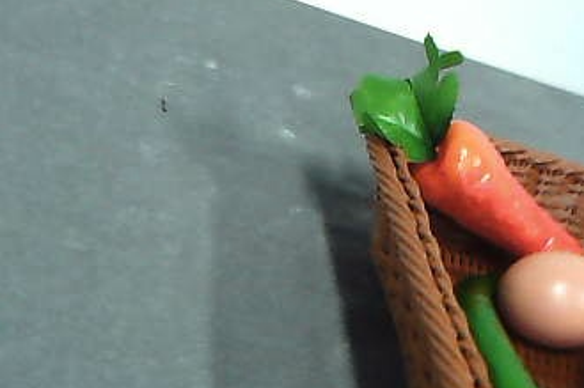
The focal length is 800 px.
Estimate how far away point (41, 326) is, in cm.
29.6
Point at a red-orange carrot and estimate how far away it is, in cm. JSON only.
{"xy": [469, 183], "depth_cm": 37.9}
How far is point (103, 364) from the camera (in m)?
0.292
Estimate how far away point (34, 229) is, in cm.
33.9
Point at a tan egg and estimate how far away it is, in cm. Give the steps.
Pixel: (560, 298)
Opposite edges: (560, 252), (560, 348)
Span in pixels = 348 - 252 = 96 px
Physical span ~ 4.4 cm
Distance from the camera = focal length * physical span / span in pixels = 800 * 4.4 / 96 = 36.7 cm
